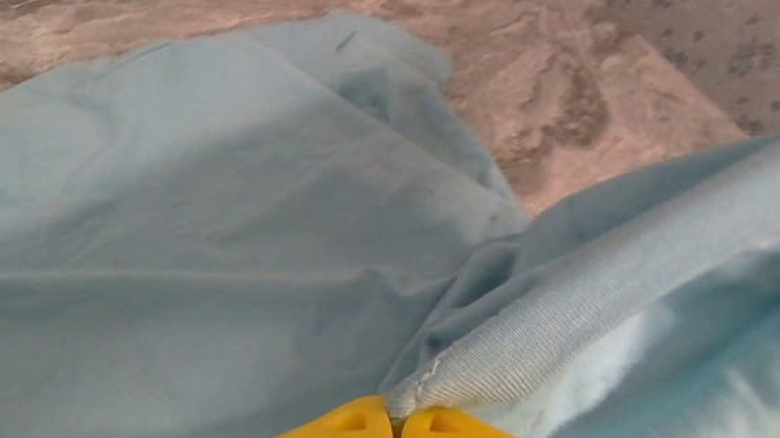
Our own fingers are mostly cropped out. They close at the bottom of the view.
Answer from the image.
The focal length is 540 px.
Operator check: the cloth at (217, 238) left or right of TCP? left
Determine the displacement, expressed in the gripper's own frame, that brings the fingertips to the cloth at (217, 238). 9.7 centimeters to the left; 6.2 centimeters down; 19.7 centimeters forward
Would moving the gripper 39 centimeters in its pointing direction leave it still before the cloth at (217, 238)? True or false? false
